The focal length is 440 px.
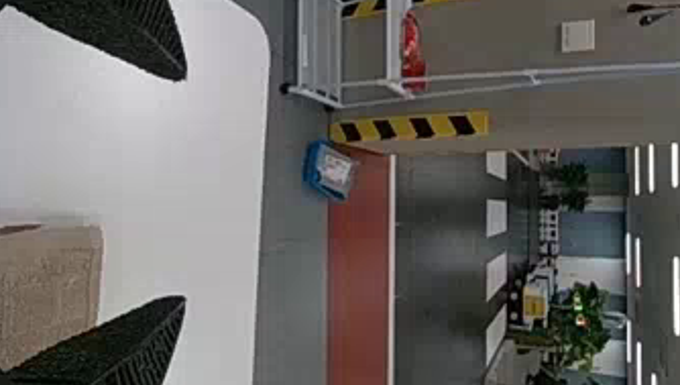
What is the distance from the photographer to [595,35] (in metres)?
1.703

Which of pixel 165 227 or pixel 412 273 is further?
pixel 412 273

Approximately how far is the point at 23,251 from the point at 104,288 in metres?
0.080

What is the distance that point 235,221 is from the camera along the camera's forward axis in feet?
1.628

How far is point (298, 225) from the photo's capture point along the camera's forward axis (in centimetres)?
203.3

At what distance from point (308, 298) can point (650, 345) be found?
377.11 inches

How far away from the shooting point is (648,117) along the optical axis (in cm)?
162.3

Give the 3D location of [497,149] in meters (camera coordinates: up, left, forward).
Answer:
(0.246, -0.906, 2.490)

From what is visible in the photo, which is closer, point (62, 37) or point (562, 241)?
point (62, 37)

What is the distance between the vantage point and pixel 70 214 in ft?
1.114

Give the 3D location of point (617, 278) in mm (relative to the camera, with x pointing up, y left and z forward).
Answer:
(-2545, -8262, 12710)

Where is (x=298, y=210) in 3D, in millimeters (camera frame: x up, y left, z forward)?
(-83, 189, 2034)

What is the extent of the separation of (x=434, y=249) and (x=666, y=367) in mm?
6300

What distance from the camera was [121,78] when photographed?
1.231ft

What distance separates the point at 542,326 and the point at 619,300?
6547mm

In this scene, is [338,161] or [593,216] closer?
[338,161]

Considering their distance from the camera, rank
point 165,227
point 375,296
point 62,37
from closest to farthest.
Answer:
point 62,37, point 165,227, point 375,296

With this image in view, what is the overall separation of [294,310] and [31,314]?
1750 mm

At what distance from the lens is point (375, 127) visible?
2.172 metres

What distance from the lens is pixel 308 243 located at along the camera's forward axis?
2.102 meters

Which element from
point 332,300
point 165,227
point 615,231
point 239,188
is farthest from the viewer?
point 615,231

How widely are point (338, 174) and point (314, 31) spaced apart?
26.38 inches

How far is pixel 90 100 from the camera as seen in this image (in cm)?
35.3
